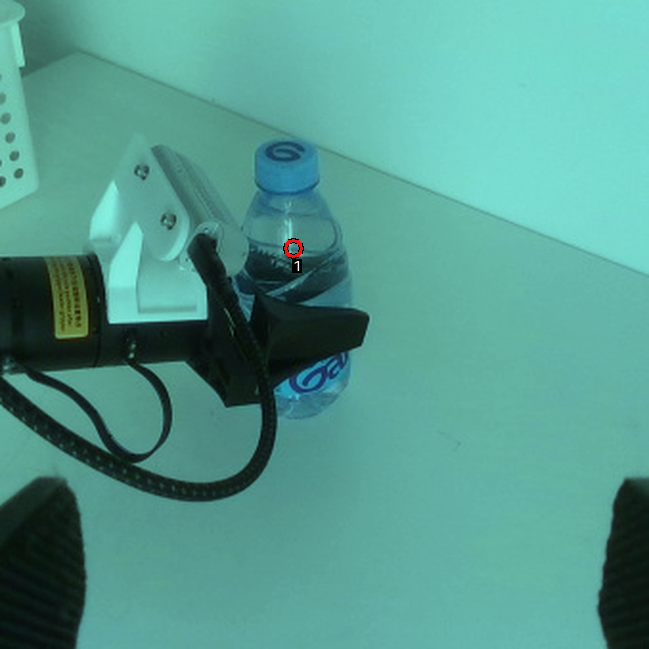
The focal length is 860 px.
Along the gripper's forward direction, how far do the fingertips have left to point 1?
Something like 0.313 meters.
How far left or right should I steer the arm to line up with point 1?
It comes to 0.012 meters left.
